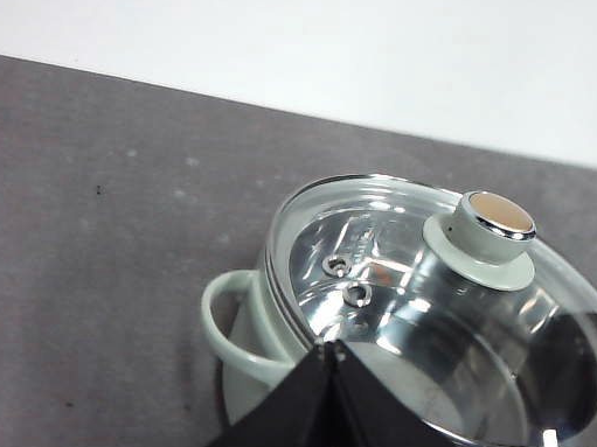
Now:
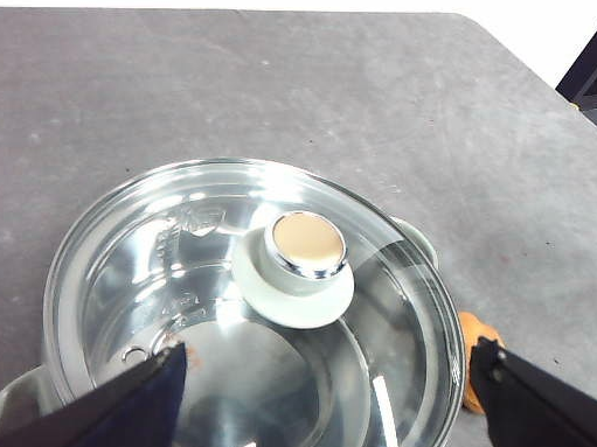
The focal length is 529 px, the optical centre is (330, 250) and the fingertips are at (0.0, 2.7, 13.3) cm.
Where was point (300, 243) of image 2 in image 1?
[492, 211]
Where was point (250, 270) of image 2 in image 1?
[442, 238]
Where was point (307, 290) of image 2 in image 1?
[493, 253]
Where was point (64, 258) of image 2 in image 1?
[290, 207]
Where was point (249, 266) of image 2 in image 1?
[441, 235]
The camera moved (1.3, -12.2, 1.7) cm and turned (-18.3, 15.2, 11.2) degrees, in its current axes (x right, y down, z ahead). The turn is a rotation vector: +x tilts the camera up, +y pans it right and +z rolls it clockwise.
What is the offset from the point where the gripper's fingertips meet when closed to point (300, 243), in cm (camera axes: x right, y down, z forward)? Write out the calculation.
Same point in image 1: (492, 211)
Lens distortion: small
With the camera's turn undone = (492, 211) rotated by (18.3, -15.2, -11.2) degrees = (326, 17)
Disparity in y = 17 − 243 = -226 px
Pixels from centre = 17 − 250 = -233 px
Depth = (focal length × move down − pixels from centre × move ahead) ÷ disparity = (529 × (-12.2) − (-233) × 1.7) ÷ (-226) = (-6453.8 − (-396.1)) ÷ (-226) = -6057.7 ÷ (-226) = 26.8 cm
Right of the camera = (x − centre x) × depth ÷ focal length = (300 − 330) × 26.8 ÷ 529 = -1.5 cm
Down from the camera = (y − centre y) × depth ÷ focal length = (243 − 250) × 26.8 ÷ 529 = -0.4 cm
From the fingertips = (right, down, depth) − fingertips = (-1.5, -0.4, 26.8) − (0.0, 2.7, 13.3) = (-1.5, -3.1, 13.5) cm
Would closing now pinch that exact spot? no
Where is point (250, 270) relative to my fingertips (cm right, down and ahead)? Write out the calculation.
Same point in image 1: (442, 238)
Lens distortion: small
With the camera's turn undone = (442, 238) rotated by (18.3, -15.2, -11.2) degrees = (280, 55)
Disparity in y = 55 − 270 = -215 px
Pixels from centre = 55 − 250 = -195 px
Depth = (focal length × move down − pixels from centre × move ahead) ÷ disparity = (529 × (-12.2) − (-195) × 1.7) ÷ (-215) = (-6453.8 − (-331.5)) ÷ (-215) = -6122.3 ÷ (-215) = 28.5 cm
Right of the camera = (x − centre x) × depth ÷ focal length = (250 − 330) × 28.5 ÷ 529 = -4.3 cm
Down from the camera = (y − centre y) × depth ÷ focal length = (270 − 250) × 28.5 ÷ 529 = 1.1 cm
From the fingertips = (right, down, depth) − fingertips = (-4.3, 1.1, 28.5) − (0.0, 2.7, 13.3) = (-4.3, -1.6, 15.2) cm
Would closing now pinch that exact spot? no
